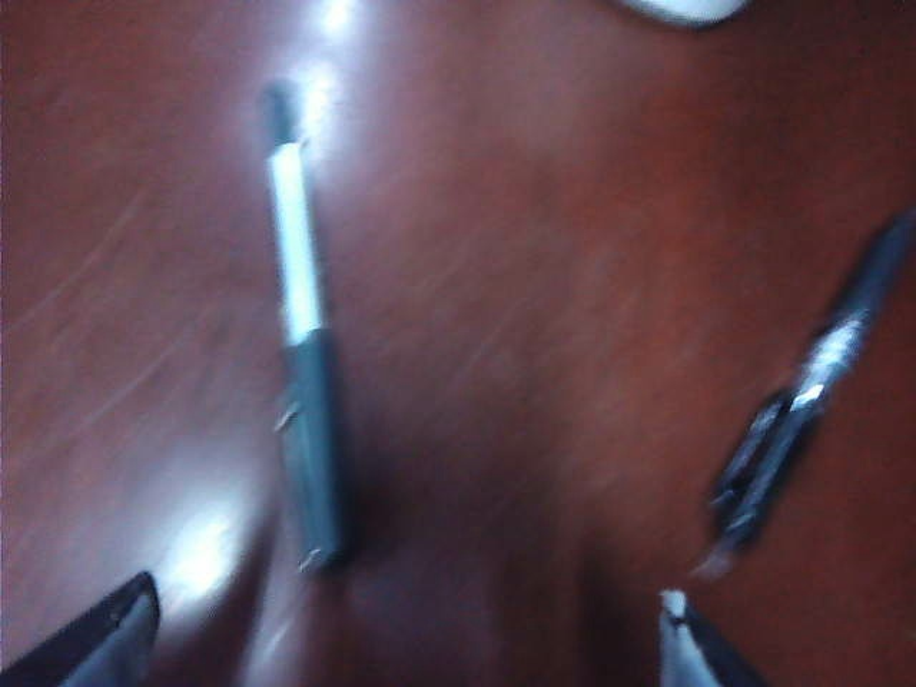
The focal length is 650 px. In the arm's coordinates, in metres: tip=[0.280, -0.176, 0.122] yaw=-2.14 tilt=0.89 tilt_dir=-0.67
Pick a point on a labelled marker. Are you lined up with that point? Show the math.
Labelled marker: pixel (302, 345)
Going straight down, the gripper lands at: (395, 603)
Error right in the picture ≈ -0.030 m
Error up in the picture ≈ 0.063 m
Picture right, in the arm's axes = (cos(yaw), sin(yaw)) = (cos(-2.14), sin(-2.14)) = (-0.539, -0.842)
Picture up, in the arm's axes = (-sin(yaw), cos(yaw)) = (0.842, -0.539)
Move = error right × picture right + error up × picture up = -0.030 × (-0.539, -0.842) + 0.063 × (0.842, -0.539) = (0.069, -0.009) m
Goal = tip + move = (0.280, -0.176) + (0.069, -0.009) = (0.349, -0.185) m
Length of the move = √(0.069² + (-0.009)²) = 0.070 m
Lined up (within 0.02 m)? 0.070 ≥ 0.02, so no
